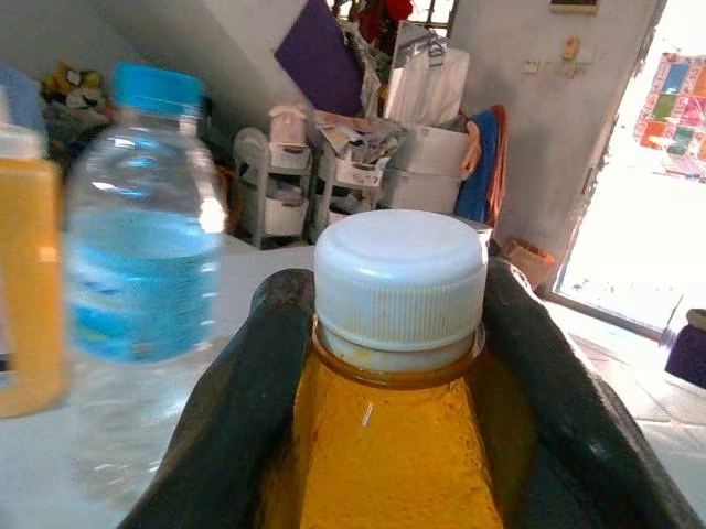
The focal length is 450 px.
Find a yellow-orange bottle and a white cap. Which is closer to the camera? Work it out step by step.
Yellow-orange bottle: pixel (33, 380), depth ≈ 27.2 cm
White cap: pixel (400, 272), depth ≈ 5.9 cm
Comparison: 5.9 < 27.2
Closer: white cap
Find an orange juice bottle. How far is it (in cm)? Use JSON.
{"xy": [383, 454], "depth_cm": 6.8}
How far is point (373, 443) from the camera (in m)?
0.067
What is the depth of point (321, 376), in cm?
6.8
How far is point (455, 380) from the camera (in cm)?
6.7
